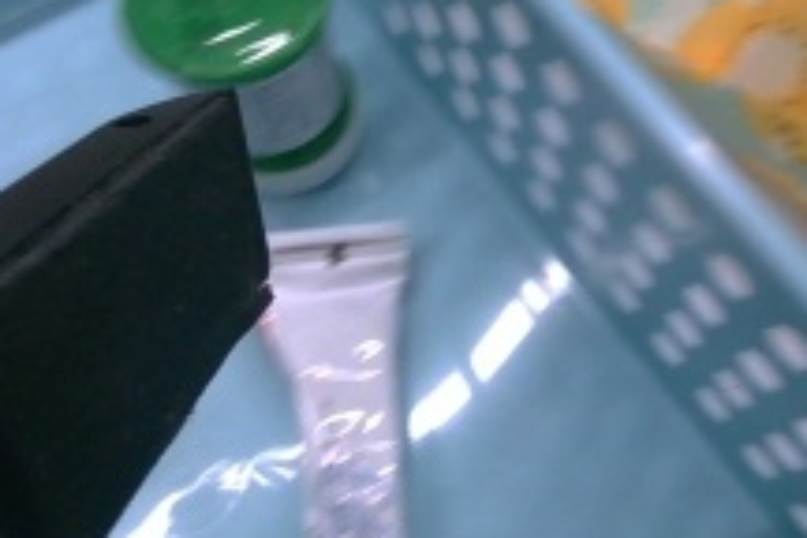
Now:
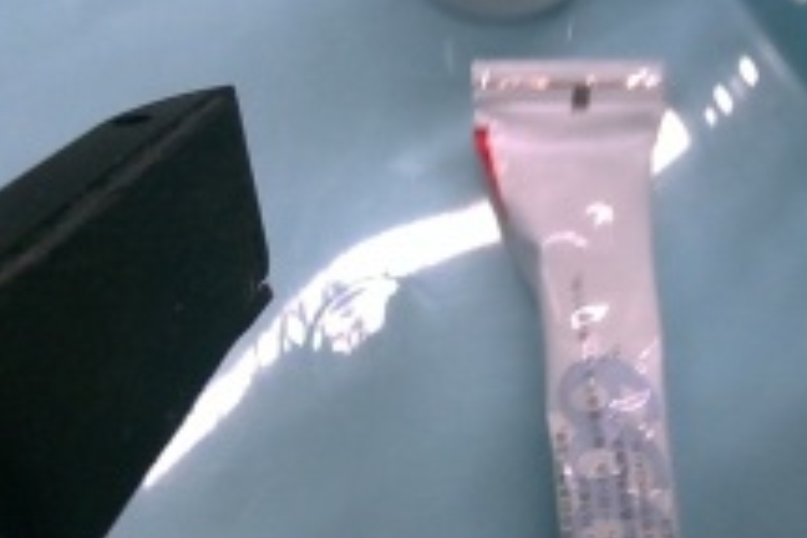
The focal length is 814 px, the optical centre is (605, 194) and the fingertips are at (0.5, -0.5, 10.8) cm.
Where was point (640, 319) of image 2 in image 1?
[380, 427]
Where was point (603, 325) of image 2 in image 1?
[349, 435]
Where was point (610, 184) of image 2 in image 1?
[358, 322]
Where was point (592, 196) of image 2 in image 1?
[343, 333]
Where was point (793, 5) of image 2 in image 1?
[503, 169]
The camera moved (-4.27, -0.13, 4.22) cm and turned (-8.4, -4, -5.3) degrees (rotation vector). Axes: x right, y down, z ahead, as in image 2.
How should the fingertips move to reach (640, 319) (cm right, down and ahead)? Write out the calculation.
In image 1: (380, 427)
Lens distortion: small
With the camera's turn undone = (380, 427) rotated by (8.4, 4, 5.3) degrees = (431, 282)
Parallax in x = 431 - 640 = -209 px
Pixels from centre = 431 - 605 = -174 px
Depth = (focal length × move right - pixels from centre × move ahead) / parallax = (814 × (-4.27) - (-174) × 4.22) / (-209) = (-3475.78 - (-734.28)) / (-209) = -2741.5 / (-209) = 13.1 cm
Right of the camera = (x - centre x) × depth / focal length = (640 - 605) × 13.1 / 814 = 0.6 cm
Down from the camera = (y - centre y) × depth / focal length = (319 - 194) × 13.1 / 814 = 2.0 cm
Offset = (right, down, depth) - fingertips = (0.6, 2.0, 13.1) - (0.5, -0.5, 10.8) = (0.1, 2.5, 2.3) cm
If I closed now, would that point be between the fingertips? no
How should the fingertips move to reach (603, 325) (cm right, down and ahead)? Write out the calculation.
In image 1: (349, 435)
Lens distortion: small
With the camera's turn undone = (349, 435) rotated by (8.4, 4, 5.3) degrees = (402, 286)
Parallax in x = 402 - 603 = -201 px
Pixels from centre = 402 - 605 = -203 px
Depth = (focal length × move right - pixels from centre × move ahead) / parallax = (814 × (-4.27) - (-203) × 4.22) / (-201) = (-3475.78 - (-856.66)) / (-201) = -2619.12 / (-201) = 13.0 cm
Right of the camera = (x - centre x) × depth / focal length = (603 - 605) × 13.0 / 814 = 0.0 cm
Down from the camera = (y - centre y) × depth / focal length = (325 - 194) × 13.0 / 814 = 2.1 cm
Offset = (right, down, depth) - fingertips = (0.0, 2.1, 13.0) - (0.5, -0.5, 10.8) = (-0.5, 2.6, 2.2) cm
If I closed now, would that point be between the fingertips? no
